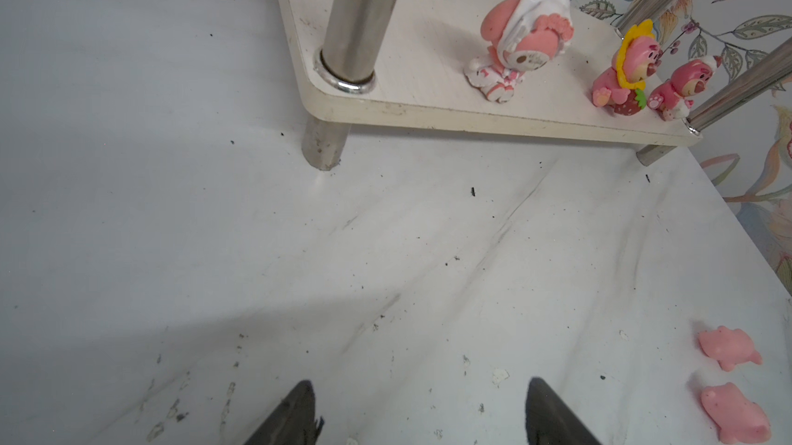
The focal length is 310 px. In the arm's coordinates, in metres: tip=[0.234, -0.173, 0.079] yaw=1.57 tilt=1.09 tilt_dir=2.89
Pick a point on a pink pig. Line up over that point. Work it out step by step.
Pink pig: pixel (740, 418)
Spot straight below the gripper: (353, 413)
Offset right in the picture ≈ 0.302 m
Offset up in the picture ≈ -0.001 m
Picture right, in the arm's axes = (cos(yaw), sin(yaw)) = (cos(1.57), sin(1.57)) = (0.001, 1.000)
Picture up, in the arm's axes = (-sin(yaw), cos(yaw)) = (-1.000, 0.001)
Move = offset right · picture right + offset up · picture up = 0.302 · (0.001, 1.000) + (-0.001) · (-1.000, 0.001) = (0.001, 0.302) m
New position = tip + move = (0.234, -0.173) + (0.001, 0.302) = (0.235, 0.129) m
Distance to move = √(0.001² + 0.302²) = 0.302 m
Already lined up (within 0.02 m)? 0.302 ≥ 0.02, so no
